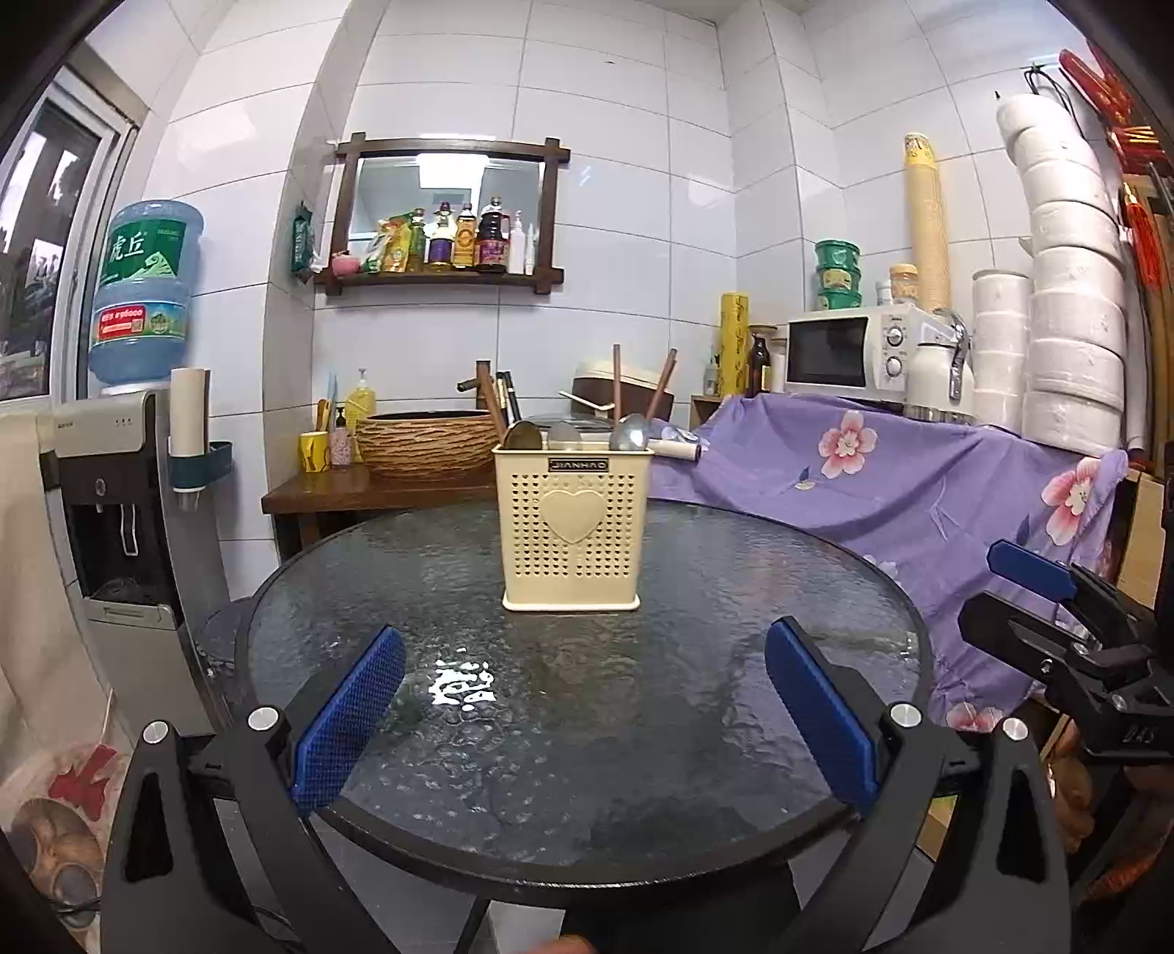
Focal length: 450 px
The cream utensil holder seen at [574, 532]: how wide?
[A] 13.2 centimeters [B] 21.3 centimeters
A

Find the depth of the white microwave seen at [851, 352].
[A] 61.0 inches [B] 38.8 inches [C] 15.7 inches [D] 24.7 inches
B

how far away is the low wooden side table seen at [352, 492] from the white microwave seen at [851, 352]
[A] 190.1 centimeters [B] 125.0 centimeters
B

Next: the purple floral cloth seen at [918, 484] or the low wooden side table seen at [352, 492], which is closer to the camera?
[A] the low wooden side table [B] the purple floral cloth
B

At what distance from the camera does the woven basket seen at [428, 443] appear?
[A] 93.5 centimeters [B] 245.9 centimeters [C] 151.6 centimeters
A

